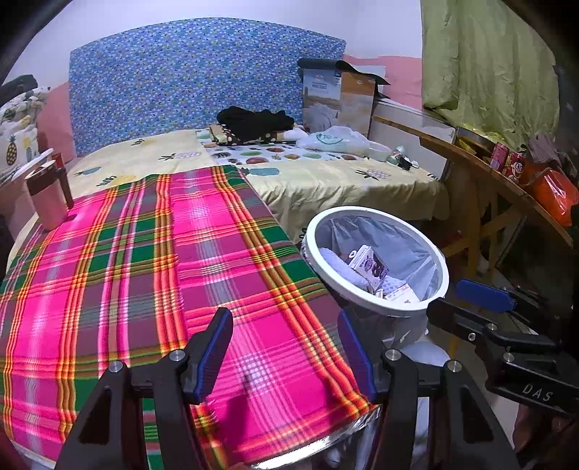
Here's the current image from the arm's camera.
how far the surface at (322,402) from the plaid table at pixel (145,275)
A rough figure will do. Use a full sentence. The segment joining the surface at (322,402) and the plaid table at pixel (145,275) has a length of 24 centimetres.
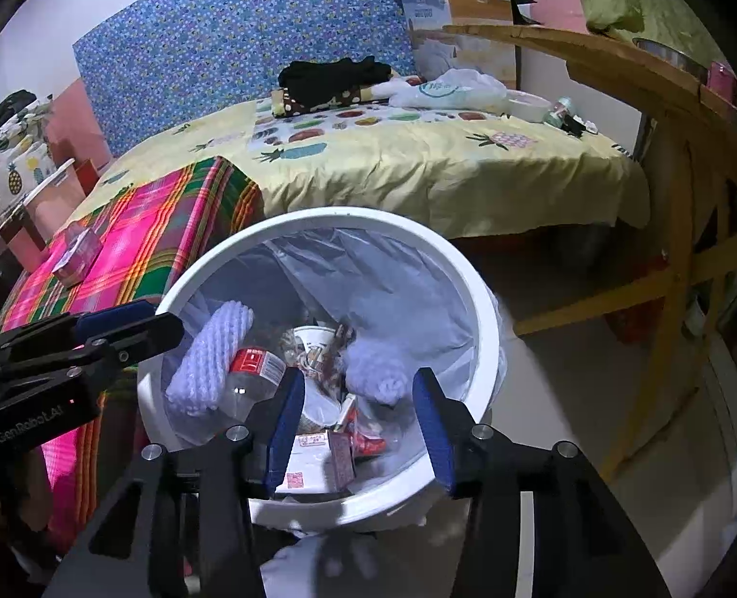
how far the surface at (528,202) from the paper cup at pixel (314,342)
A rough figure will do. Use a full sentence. The segment joining the surface at (528,202) and the paper cup at pixel (314,342) has a length of 55 centimetres.
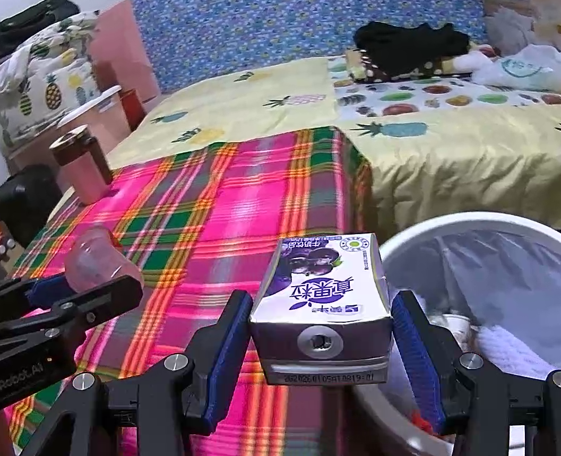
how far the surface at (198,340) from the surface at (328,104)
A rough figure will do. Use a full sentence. The segment joining the surface at (198,340) and the surface at (328,104) has a length of 90 centimetres.
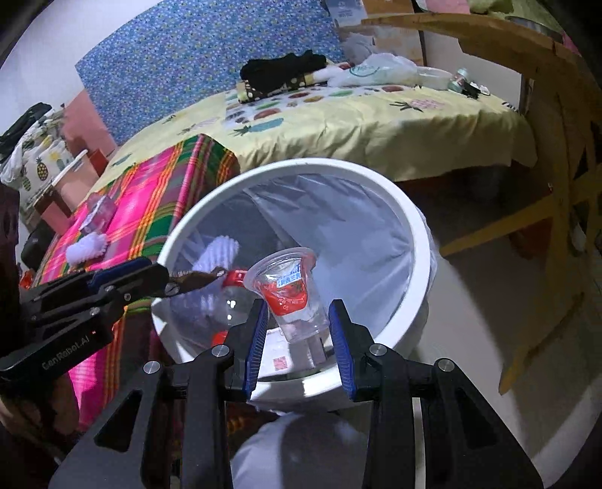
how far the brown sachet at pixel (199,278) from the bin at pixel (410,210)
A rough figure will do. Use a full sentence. The segment joining the brown sachet at pixel (199,278) and the bin at pixel (410,210) has a length of 18 centimetres.
